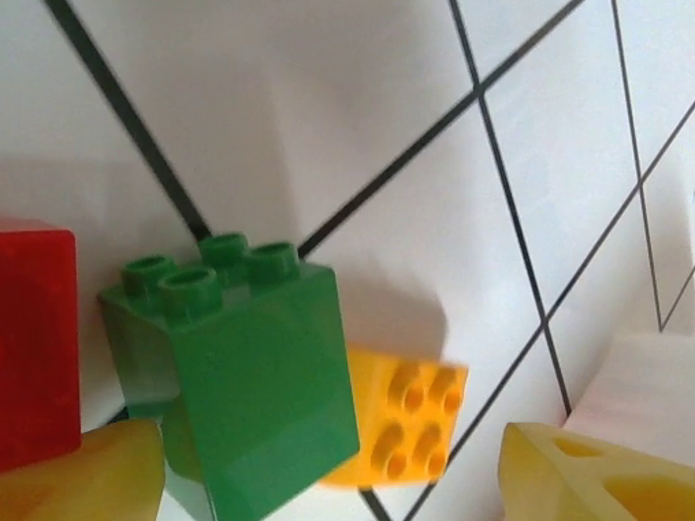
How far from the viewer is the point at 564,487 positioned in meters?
0.073

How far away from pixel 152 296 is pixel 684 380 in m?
0.219

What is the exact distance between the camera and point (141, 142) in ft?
0.325

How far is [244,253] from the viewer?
10.2cm

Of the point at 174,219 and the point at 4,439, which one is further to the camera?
the point at 174,219

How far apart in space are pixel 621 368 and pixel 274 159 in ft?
0.669

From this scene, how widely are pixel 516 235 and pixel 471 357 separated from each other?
46mm

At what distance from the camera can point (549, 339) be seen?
0.731ft

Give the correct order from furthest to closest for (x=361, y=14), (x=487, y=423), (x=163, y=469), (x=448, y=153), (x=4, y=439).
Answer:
(x=487, y=423) > (x=448, y=153) > (x=361, y=14) > (x=163, y=469) > (x=4, y=439)

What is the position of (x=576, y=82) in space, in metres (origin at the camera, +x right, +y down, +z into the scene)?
(0.087, -0.068, 0.208)

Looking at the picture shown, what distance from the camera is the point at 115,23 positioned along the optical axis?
0.304ft

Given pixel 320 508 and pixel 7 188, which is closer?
pixel 7 188

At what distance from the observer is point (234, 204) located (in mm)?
115

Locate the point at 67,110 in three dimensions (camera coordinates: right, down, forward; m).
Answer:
(-0.048, -0.026, 0.089)

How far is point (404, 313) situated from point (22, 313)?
10.8 cm

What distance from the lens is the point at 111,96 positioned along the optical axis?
0.094 m

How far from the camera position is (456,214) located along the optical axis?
0.168 meters

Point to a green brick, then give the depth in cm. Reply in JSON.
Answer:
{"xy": [246, 397], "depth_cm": 8.8}
